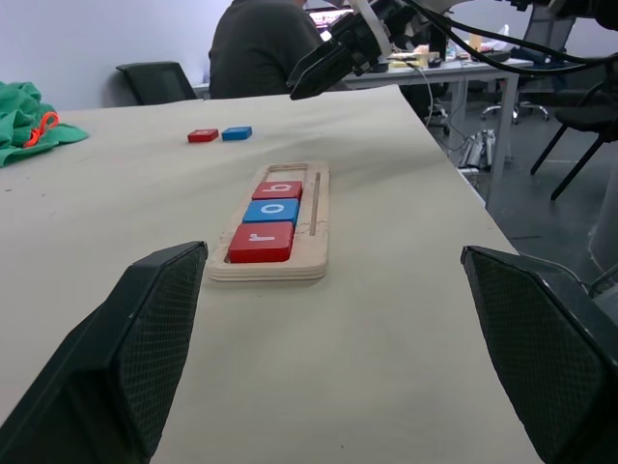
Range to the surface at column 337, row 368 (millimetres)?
around 131mm
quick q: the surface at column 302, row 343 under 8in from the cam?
yes
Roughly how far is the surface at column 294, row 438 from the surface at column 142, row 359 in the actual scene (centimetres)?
around 6.2cm
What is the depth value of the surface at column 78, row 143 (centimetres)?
around 48.5cm
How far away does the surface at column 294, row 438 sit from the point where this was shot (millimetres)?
around 108mm
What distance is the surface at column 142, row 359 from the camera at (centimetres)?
around 6.4cm
